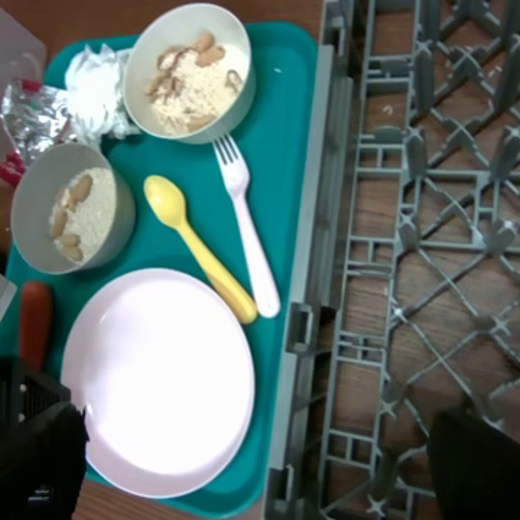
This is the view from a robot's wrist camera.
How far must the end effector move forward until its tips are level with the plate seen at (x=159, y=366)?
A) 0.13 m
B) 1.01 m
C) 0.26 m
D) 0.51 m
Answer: C
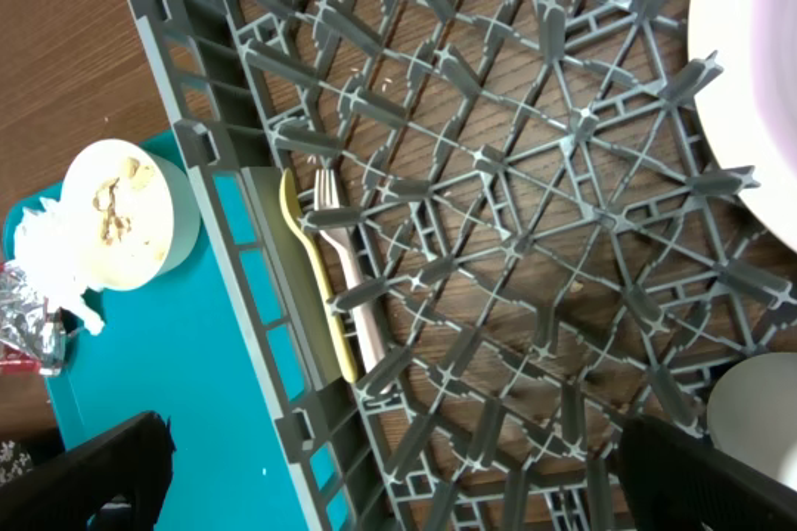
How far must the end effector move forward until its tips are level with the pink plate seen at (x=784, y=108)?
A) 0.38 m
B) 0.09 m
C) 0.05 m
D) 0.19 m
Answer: D
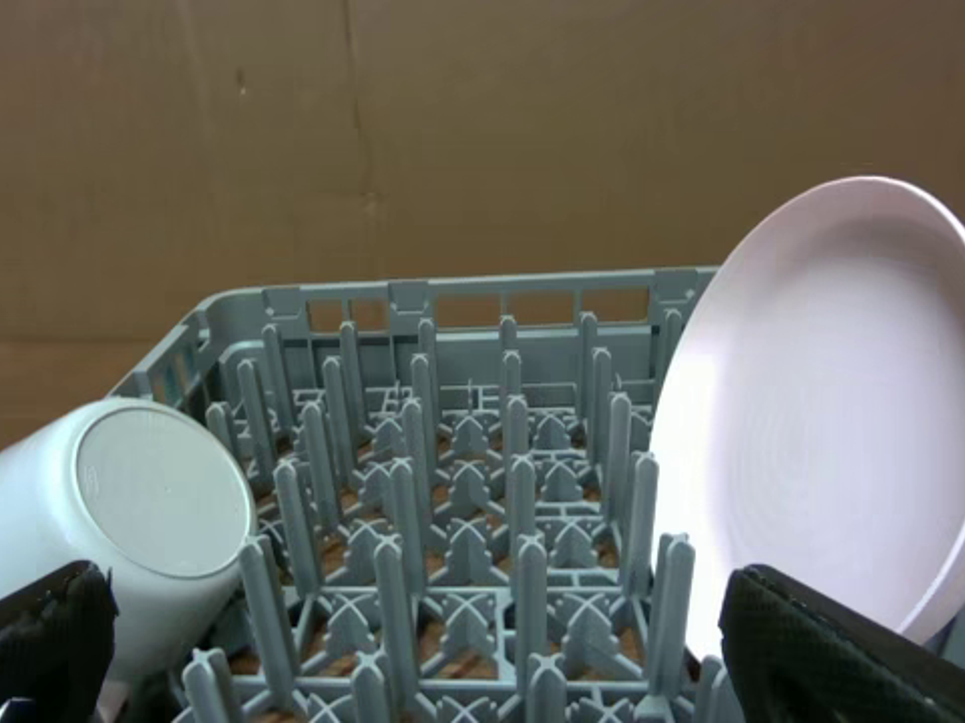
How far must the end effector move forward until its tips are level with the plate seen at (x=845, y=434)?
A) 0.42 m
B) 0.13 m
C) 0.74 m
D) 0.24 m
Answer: B
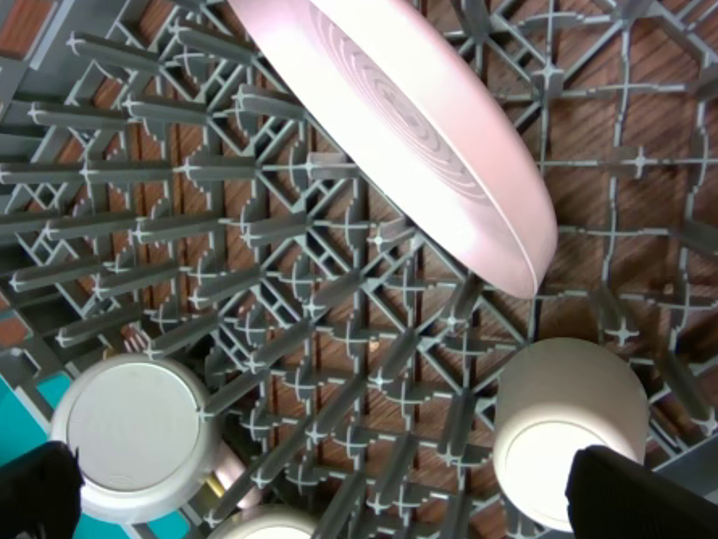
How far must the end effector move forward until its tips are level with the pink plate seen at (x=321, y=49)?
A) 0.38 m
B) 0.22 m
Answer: B
